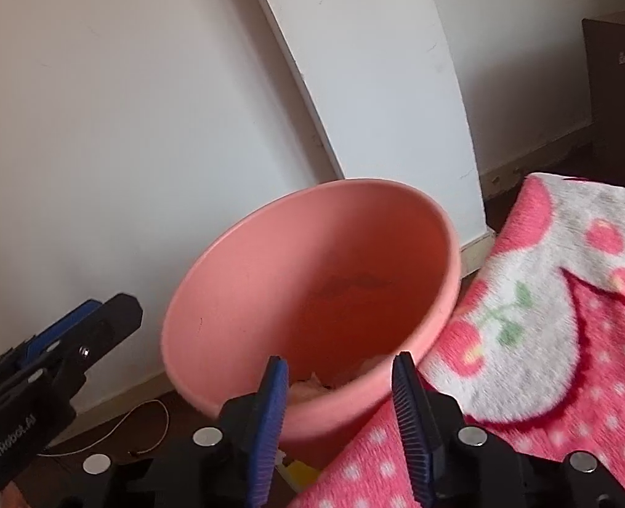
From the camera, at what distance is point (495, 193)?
1.039m

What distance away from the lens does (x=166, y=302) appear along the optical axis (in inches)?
34.21

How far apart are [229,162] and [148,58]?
0.271 m

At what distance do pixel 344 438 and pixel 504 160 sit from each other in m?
1.075

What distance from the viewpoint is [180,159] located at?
2.319 ft

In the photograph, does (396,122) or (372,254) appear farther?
(396,122)

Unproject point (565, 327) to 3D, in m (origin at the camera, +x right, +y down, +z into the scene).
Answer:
(0.141, 0.041, 0.175)

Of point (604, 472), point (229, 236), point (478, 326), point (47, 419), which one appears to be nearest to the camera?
point (604, 472)

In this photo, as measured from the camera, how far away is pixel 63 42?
519mm

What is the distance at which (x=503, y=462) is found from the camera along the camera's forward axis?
0.063 metres

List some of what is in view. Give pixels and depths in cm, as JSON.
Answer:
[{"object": "bucket", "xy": [312, 287], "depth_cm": 39.8}]

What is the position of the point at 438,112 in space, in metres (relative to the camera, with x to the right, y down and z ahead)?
(0.233, -0.270, 0.654)

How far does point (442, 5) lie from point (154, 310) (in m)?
1.031

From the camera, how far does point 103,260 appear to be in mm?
772

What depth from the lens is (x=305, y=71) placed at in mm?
569

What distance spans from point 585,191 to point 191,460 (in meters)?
0.296

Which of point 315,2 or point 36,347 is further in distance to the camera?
point 315,2

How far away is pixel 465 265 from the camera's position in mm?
879
